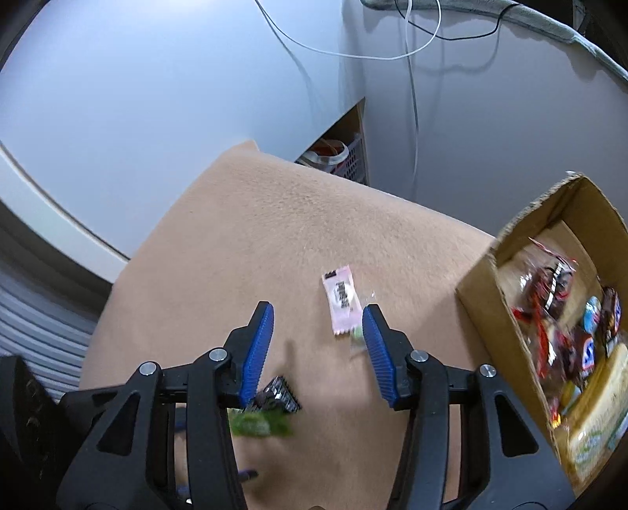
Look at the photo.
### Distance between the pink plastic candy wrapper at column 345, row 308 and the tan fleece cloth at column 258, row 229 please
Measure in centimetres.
~11.4 centimetres

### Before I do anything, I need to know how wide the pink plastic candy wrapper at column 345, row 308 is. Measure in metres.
It measures about 0.020 metres.

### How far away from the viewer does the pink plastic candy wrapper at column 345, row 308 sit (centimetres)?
It's about 15.7 centimetres away.

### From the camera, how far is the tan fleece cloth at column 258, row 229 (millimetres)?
About 222 millimetres.

